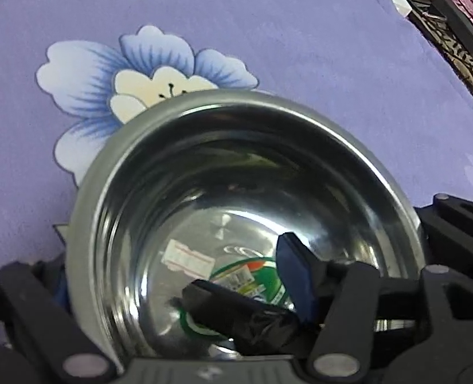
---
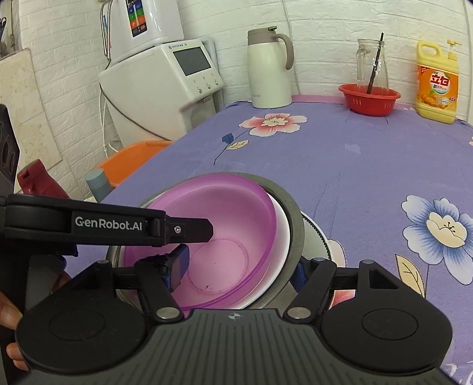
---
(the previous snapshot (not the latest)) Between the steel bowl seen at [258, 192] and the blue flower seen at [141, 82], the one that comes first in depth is the steel bowl.
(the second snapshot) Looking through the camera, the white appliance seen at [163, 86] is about 63.2 centimetres away.
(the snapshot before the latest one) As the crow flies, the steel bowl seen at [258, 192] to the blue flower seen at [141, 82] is 9.5 centimetres.
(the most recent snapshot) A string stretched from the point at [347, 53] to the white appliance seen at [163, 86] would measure 60.1 centimetres.
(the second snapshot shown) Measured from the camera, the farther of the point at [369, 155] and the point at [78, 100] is the point at [78, 100].
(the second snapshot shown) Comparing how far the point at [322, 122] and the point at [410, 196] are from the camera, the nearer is the point at [410, 196].
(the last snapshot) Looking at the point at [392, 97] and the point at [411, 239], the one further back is the point at [392, 97].
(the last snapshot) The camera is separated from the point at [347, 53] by 54.8 centimetres.
